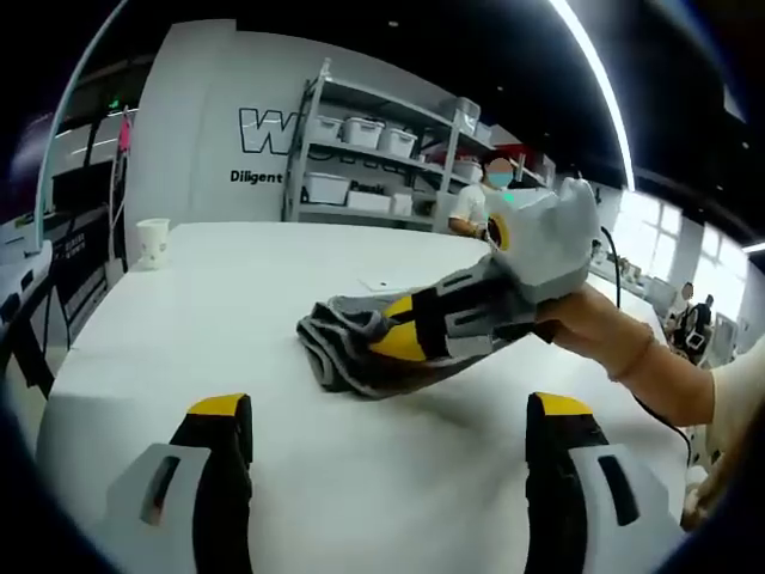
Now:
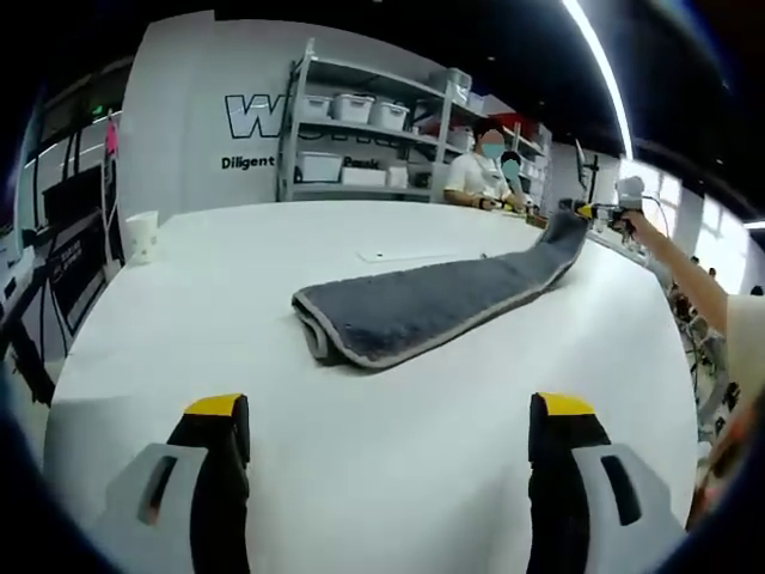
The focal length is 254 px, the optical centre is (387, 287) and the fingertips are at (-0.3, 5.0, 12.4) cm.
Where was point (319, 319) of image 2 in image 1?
[324, 347]
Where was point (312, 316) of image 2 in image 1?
[317, 342]
